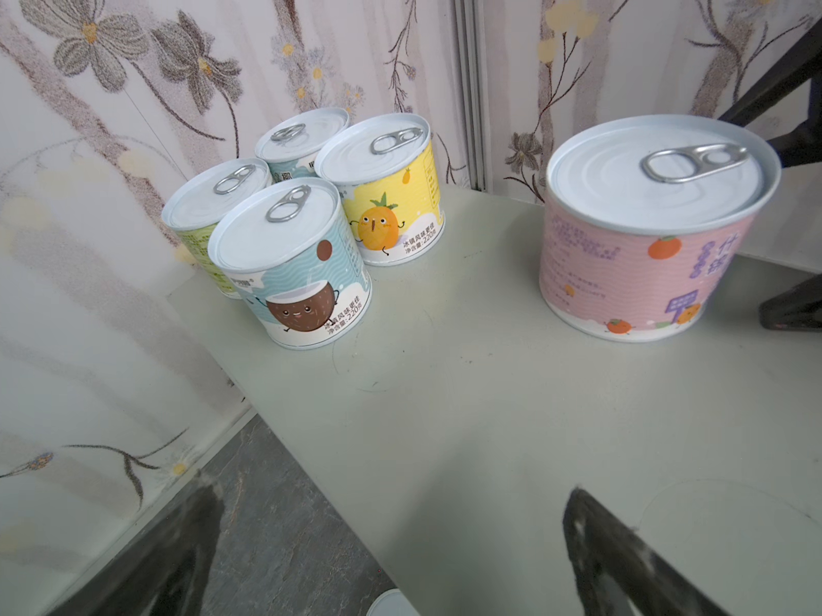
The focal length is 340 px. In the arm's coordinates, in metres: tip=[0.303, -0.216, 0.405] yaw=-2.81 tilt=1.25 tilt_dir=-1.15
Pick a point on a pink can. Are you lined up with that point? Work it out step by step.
Pink can: pixel (662, 187)
Where the gripper would land if it went straight down: (421, 546)
Error right in the picture ≈ 0.111 m
Error up in the picture ≈ 0.091 m
Picture right, in the arm's axes = (cos(yaw), sin(yaw)) = (cos(-2.81), sin(-2.81)) = (-0.946, -0.326)
Picture up, in the arm's axes = (-sin(yaw), cos(yaw)) = (0.326, -0.946)
Move = error right × picture right + error up × picture up = 0.111 × (-0.946, -0.326) + 0.091 × (0.326, -0.946) = (-0.075, -0.122) m
Goal = tip + move = (0.303, -0.216) + (-0.075, -0.122) = (0.228, -0.338) m
Distance to move = √((-0.075)² + (-0.122)²) = 0.143 m
Lined up (within 0.02 m)? 0.143 ≥ 0.02, so no
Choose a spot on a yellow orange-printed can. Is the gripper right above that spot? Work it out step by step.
Yellow orange-printed can: pixel (377, 159)
Where the gripper would land if it went straight down: (421, 546)
Error right in the picture ≈ -0.002 m
Error up in the picture ≈ 0.172 m
Picture right, in the arm's axes = (cos(yaw), sin(yaw)) = (cos(-2.81), sin(-2.81)) = (-0.946, -0.326)
Picture up, in the arm's axes = (-sin(yaw), cos(yaw)) = (0.326, -0.946)
Move = error right × picture right + error up × picture up = -0.002 × (-0.946, -0.326) + 0.172 × (0.326, -0.946) = (0.058, -0.162) m
Goal = tip + move = (0.303, -0.216) + (0.058, -0.162) = (0.361, -0.378) m
Distance to move = √(0.058² + (-0.162)²) = 0.172 m
Lined up (within 0.02 m)? 0.172 ≥ 0.02, so no
